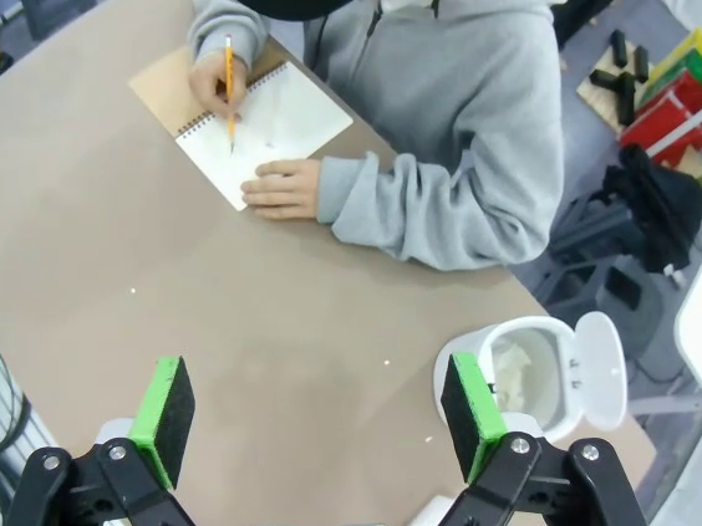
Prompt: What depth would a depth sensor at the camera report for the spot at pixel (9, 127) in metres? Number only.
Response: 0.538

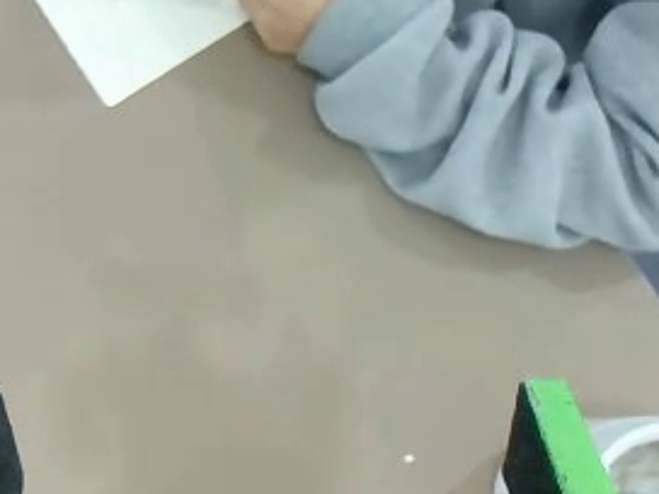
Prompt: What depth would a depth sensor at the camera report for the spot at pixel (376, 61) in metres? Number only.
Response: 0.512

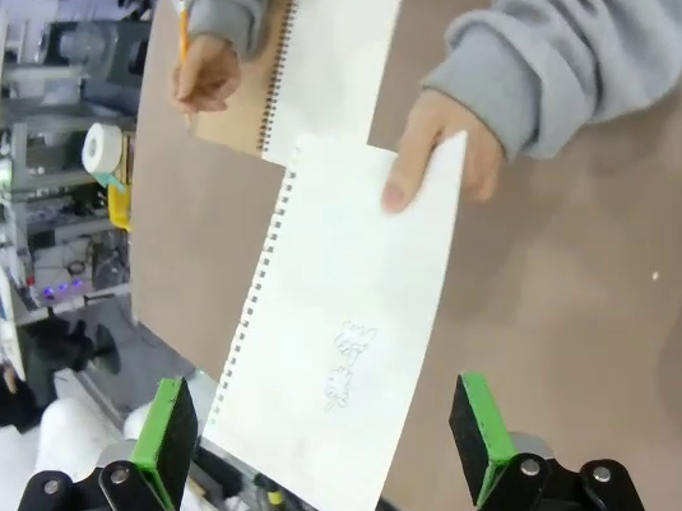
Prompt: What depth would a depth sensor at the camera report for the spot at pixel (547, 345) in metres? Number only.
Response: 0.384

